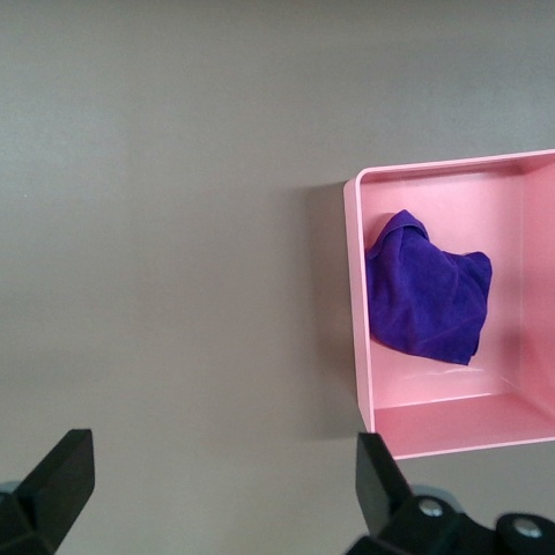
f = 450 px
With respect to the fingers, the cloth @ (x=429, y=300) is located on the right.
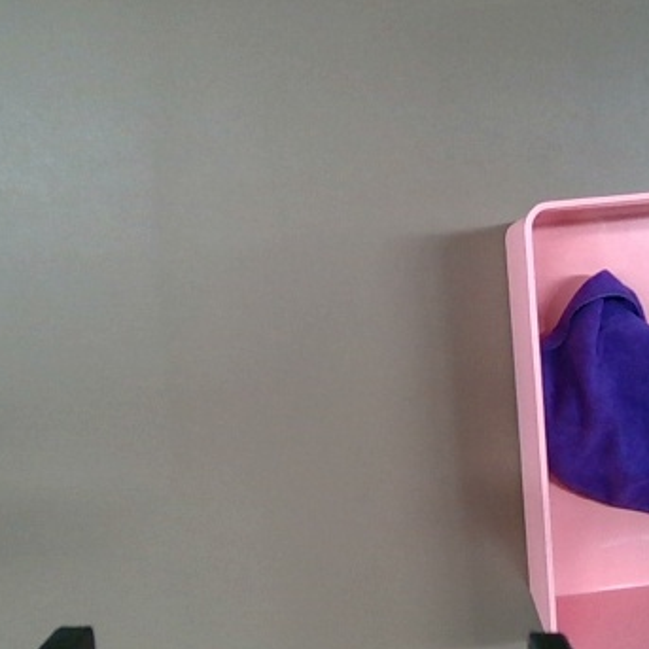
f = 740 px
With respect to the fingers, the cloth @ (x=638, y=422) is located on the right.
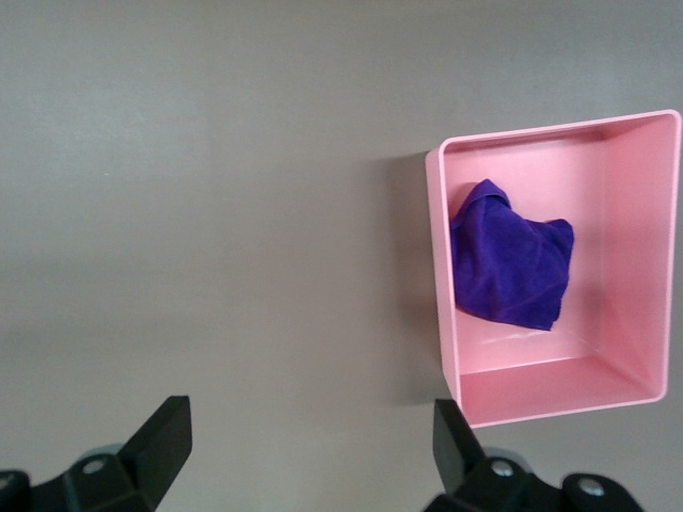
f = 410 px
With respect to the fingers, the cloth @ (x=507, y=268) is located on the right.
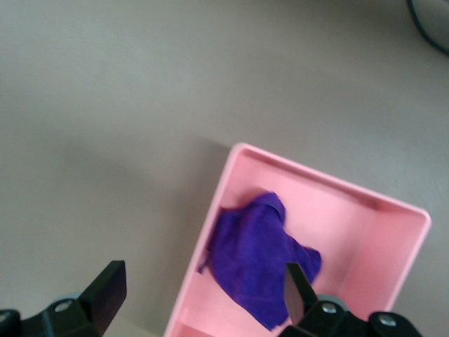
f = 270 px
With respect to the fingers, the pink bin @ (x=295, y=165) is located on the right.
